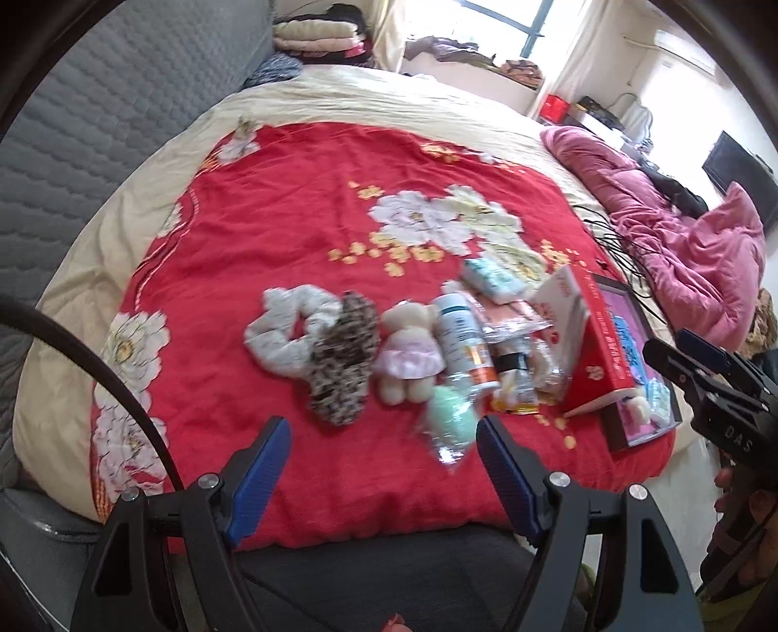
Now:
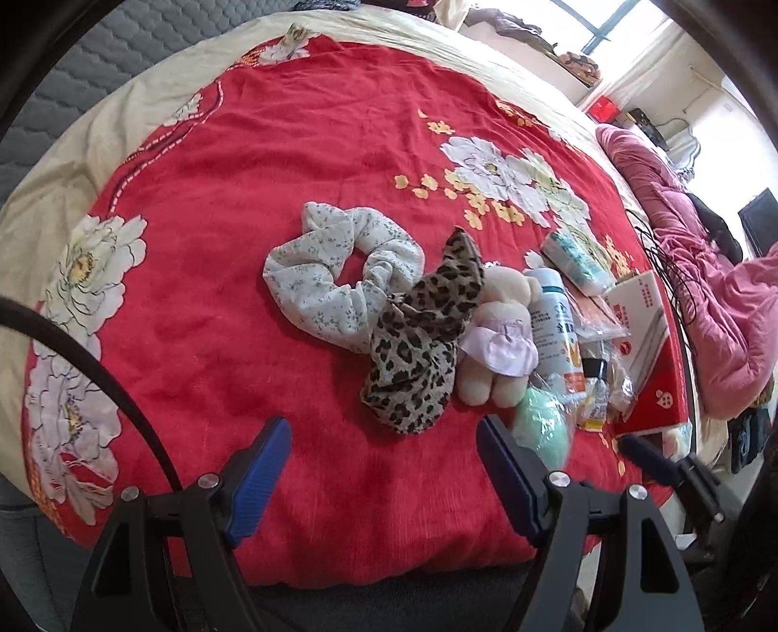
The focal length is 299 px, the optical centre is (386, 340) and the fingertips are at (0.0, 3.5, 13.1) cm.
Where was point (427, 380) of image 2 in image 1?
[341, 389]
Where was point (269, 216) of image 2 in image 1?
[243, 302]
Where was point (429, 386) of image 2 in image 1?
[344, 392]
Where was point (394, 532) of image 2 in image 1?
[343, 494]
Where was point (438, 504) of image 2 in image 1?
[373, 473]
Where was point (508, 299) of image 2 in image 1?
[409, 326]
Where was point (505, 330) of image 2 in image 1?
[407, 348]
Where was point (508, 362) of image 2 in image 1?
[409, 370]
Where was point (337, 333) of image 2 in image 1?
[291, 370]
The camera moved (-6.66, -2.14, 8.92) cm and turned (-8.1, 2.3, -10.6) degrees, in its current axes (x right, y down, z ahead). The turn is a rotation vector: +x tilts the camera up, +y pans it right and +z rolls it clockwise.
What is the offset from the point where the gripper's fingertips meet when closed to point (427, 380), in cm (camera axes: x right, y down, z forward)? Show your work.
Match in image 1: (341, 389)
Lens distortion: small
Without the rotation = (341, 389) rotated by (8.1, -2.3, 10.6) degrees = (325, 337)
Parallax in x = 325 − 427 = -102 px
Pixels from centre = 325 − 386 = -61 px
Depth = (focal length × move right − pixels from centre × move ahead) / parallax = (299 × (-6.66) − (-61) × 8.92) / (-102) = (-1991.34 − (-544.12)) / (-102) = -1447.22 / (-102) = 14.2 cm
Right of the camera = (x − centre x) × depth / focal length = (427 − 386) × 14.2 / 299 = 1.9 cm
Down from the camera = (y − centre y) × depth / focal length = (380 − 340) × 14.2 / 299 = 1.9 cm
From the fingertips = (right, down, depth) − fingertips = (1.9, 1.9, 14.2) − (0.0, 3.5, 13.1) = (1.9, -1.6, 1.1) cm
Would the fingertips close on that exact spot? maybe
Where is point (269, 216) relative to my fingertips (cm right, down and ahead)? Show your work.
Match in image 1: (243, 302)
Lens distortion: too large to triangulate
Depth by eye ≈ 18.5 cm
Right of the camera ≈ -8.2 cm
Down from the camera ≈ -8.7 cm
From the fingertips = (right, down, depth) − fingertips = (-8.2, -8.7, 18.5) − (0.0, 3.5, 13.1) = (-8.2, -12.2, 5.4) cm
Would the fingertips close on that exact spot? no
